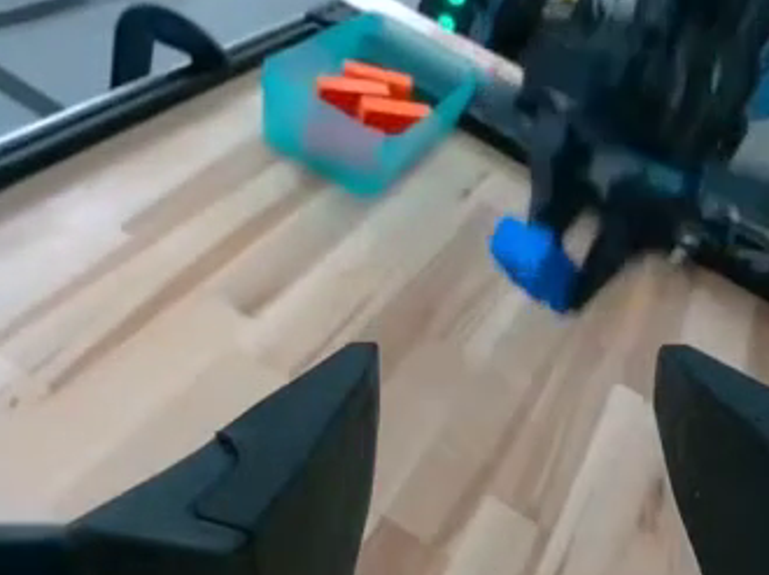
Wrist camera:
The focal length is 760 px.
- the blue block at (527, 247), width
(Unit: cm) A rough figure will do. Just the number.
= 3
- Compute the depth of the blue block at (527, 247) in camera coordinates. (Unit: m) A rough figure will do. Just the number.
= 0.37
